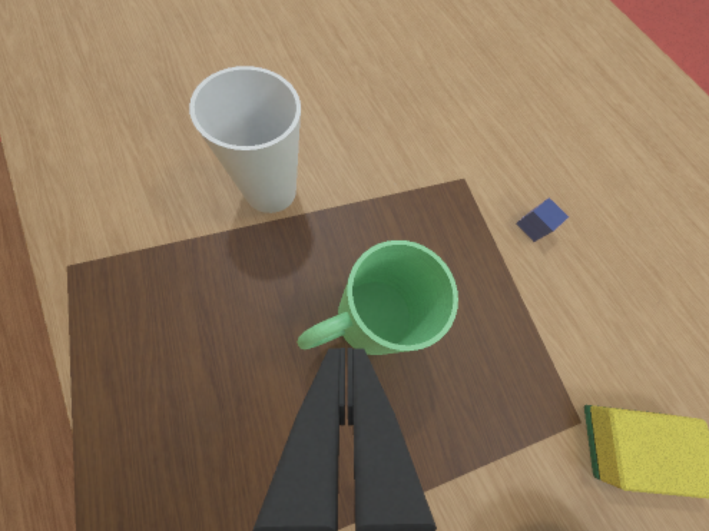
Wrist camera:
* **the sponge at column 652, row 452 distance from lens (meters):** 0.23
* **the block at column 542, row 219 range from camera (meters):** 0.29
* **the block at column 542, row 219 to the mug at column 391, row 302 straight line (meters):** 0.18
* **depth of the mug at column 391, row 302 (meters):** 0.27
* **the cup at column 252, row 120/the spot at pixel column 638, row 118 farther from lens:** spot at pixel column 638, row 118
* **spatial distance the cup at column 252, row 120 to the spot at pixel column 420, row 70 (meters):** 0.25
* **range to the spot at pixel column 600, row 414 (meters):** 0.25
